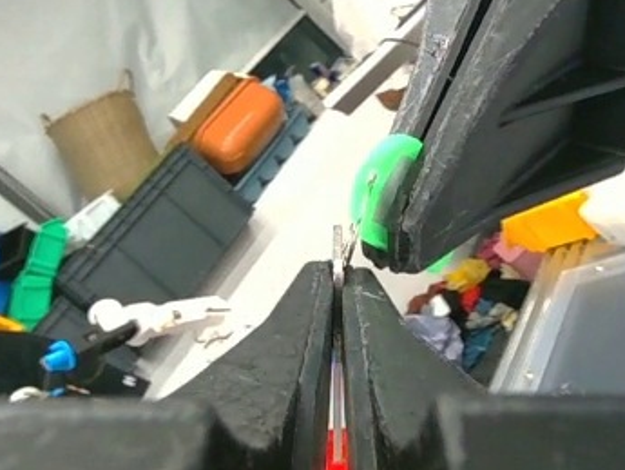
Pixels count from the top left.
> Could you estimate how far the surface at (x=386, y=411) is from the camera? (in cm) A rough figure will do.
8 cm.
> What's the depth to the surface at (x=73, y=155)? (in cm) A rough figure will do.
234 cm.
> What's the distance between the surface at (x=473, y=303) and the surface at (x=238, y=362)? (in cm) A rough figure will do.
257 cm.
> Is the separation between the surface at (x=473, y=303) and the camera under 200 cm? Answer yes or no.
No.
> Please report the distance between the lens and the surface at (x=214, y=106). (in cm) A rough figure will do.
260 cm.
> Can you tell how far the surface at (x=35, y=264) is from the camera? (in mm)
2079 mm.
